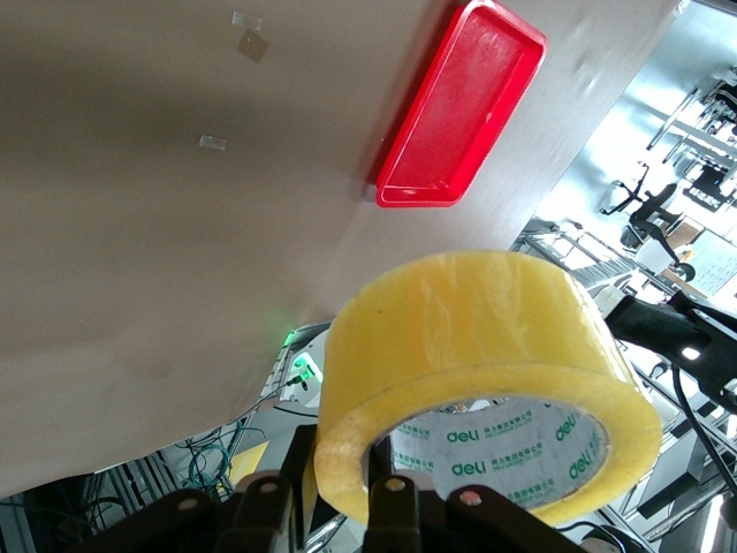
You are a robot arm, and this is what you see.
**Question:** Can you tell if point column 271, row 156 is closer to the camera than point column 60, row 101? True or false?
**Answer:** False.

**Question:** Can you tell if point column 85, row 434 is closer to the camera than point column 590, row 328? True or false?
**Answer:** False.

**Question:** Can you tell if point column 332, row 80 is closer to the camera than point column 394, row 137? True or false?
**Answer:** True.

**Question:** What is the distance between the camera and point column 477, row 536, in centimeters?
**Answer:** I'd estimate 10.0 centimetres.

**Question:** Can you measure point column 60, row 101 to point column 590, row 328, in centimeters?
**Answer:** roughly 45.7 centimetres

